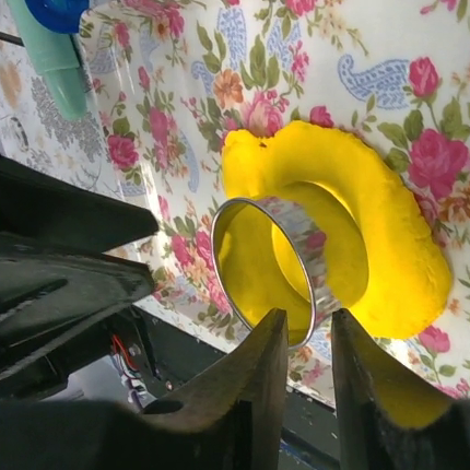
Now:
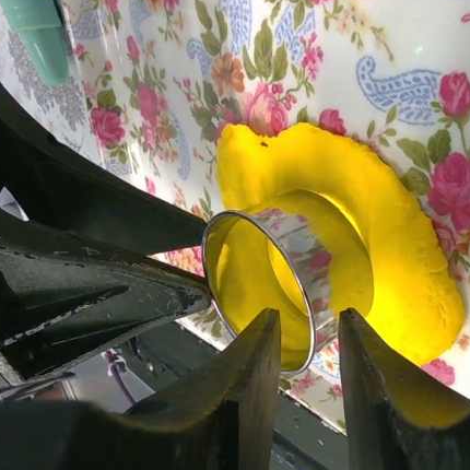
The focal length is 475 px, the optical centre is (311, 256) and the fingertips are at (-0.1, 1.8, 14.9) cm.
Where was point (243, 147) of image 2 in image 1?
[244, 150]
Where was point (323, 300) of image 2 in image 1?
[319, 277]
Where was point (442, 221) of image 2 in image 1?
[422, 193]
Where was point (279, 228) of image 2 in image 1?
[278, 214]
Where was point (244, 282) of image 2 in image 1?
[248, 272]
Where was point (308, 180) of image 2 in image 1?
[304, 172]
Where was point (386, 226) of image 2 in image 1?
[374, 203]
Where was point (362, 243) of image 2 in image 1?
[353, 221]
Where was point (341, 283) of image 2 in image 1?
[336, 259]
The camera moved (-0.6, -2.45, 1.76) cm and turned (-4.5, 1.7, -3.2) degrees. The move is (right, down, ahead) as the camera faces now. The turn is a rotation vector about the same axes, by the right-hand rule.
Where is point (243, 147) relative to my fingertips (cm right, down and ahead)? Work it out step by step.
Match in image 1: (244, 150)
Lens distortion: small
Corrected for the turn = (244, 150) rotated by (4.5, -1.7, 3.2) degrees = (235, 105)
Disparity in y = 105 - 147 = -42 px
Pixels from centre = 105 - 256 = -151 px
Depth = (focal length × move down - pixels from centre × move ahead) / disparity = (475 × (-2.45) - (-151) × 1.76) / (-42) = (-1163.75 - (-265.76)) / (-42) = -897.99 / (-42) = 21.4 cm
Right of the camera = (x - centre x) × depth / focal length = (243 - 311) × 21.4 / 475 = -3.1 cm
Down from the camera = (y - centre y) × depth / focal length = (147 - 256) × 21.4 / 475 = -4.9 cm
From the fingertips = (right, down, depth) - fingertips = (-3.1, -4.9, 21.4) - (-0.1, 1.8, 14.9) = (-3.0, -6.7, 6.5) cm
Between the fingers? no
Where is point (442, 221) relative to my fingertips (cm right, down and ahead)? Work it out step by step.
Match in image 1: (422, 193)
Lens distortion: small
Corrected for the turn = (422, 193) rotated by (4.5, -1.7, 3.2) degrees = (413, 161)
Disparity in y = 161 - 221 = -60 px
Pixels from centre = 161 - 256 = -95 px
Depth = (focal length × move down - pixels from centre × move ahead) / disparity = (475 × (-2.45) - (-95) × 1.76) / (-60) = (-1163.75 - (-167.2)) / (-60) = -996.55 / (-60) = 16.6 cm
Right of the camera = (x - centre x) × depth / focal length = (442 - 311) × 16.6 / 475 = 4.6 cm
Down from the camera = (y - centre y) × depth / focal length = (221 - 256) × 16.6 / 475 = -1.2 cm
From the fingertips = (right, down, depth) - fingertips = (4.6, -1.2, 16.6) - (-0.1, 1.8, 14.9) = (4.7, -3.0, 1.7) cm
Between the fingers? no
